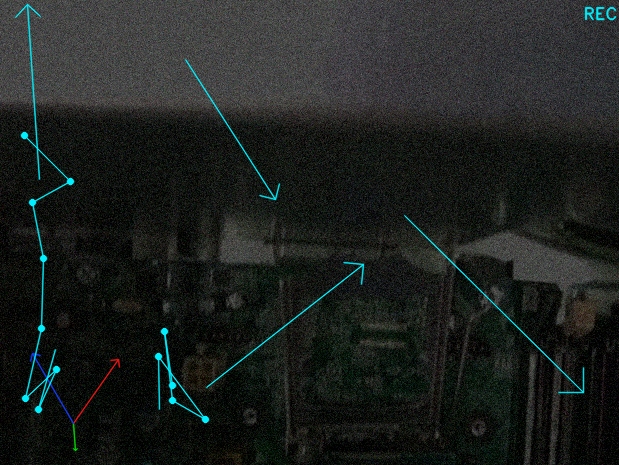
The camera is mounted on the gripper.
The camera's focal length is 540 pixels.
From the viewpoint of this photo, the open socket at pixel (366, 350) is 17.2 cm away.
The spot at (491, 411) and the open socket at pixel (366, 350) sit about 4.6 cm from each other.
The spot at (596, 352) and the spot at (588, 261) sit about 3.2 cm from each other.
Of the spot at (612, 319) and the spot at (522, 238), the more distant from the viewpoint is the spot at (522, 238).
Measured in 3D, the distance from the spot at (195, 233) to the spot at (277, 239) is 2.8 cm.
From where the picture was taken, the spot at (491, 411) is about 16.7 cm away.
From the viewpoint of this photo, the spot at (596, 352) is 15.9 cm away.
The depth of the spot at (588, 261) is 17.5 cm.
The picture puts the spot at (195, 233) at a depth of 16.9 cm.
